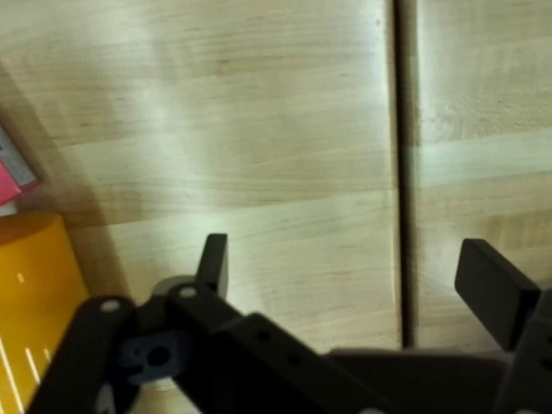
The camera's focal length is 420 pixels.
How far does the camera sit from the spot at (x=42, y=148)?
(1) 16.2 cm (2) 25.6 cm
2
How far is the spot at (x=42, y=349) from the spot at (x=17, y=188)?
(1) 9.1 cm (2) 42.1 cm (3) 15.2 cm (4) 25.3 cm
1
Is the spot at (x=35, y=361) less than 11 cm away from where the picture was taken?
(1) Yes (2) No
2
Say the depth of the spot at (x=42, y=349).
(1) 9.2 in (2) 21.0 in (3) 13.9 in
1
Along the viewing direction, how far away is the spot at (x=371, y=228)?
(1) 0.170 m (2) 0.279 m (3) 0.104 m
2
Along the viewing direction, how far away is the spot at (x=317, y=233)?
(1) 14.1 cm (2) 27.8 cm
2
